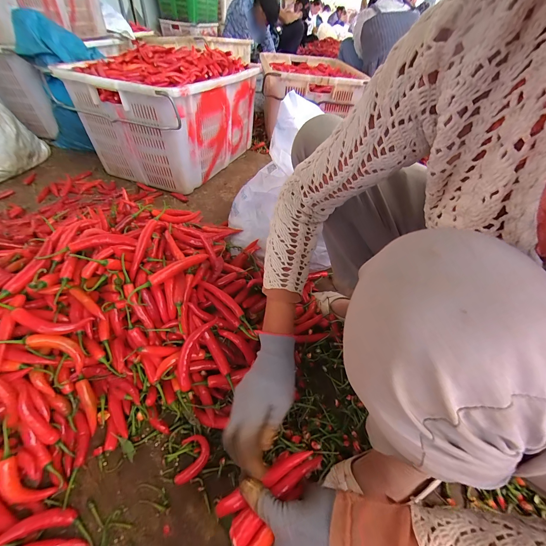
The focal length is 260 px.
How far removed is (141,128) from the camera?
2.554 ft

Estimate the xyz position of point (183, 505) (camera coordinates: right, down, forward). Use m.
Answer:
(-0.130, 0.339, 0.405)

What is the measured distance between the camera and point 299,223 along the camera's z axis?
36.9 centimetres

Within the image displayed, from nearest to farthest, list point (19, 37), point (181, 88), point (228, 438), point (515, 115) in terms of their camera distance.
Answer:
point (515, 115) → point (228, 438) → point (181, 88) → point (19, 37)

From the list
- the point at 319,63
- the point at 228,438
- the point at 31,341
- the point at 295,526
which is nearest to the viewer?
the point at 295,526

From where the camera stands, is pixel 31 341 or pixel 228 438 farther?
pixel 31 341

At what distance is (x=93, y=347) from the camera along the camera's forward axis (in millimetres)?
485

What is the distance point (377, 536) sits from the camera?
0.244 metres

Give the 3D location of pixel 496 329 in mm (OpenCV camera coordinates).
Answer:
(93, 23, 108)

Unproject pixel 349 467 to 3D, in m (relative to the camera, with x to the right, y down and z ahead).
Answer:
(0.120, 0.297, 0.414)

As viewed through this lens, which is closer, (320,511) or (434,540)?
(434,540)

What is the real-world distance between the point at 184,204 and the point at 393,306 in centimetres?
91.7

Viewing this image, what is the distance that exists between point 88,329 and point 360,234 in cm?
49.5

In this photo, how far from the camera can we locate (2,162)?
870 millimetres

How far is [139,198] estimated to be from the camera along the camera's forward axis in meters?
0.910

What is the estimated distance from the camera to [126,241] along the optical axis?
509 mm

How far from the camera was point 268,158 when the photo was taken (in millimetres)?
1241

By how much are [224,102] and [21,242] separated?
2.475 feet

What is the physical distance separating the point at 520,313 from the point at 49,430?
57.5 cm

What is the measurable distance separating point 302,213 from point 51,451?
1.694 ft

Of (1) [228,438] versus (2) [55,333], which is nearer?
(1) [228,438]

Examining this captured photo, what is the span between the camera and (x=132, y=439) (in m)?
0.449

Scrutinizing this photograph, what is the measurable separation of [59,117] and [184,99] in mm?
631
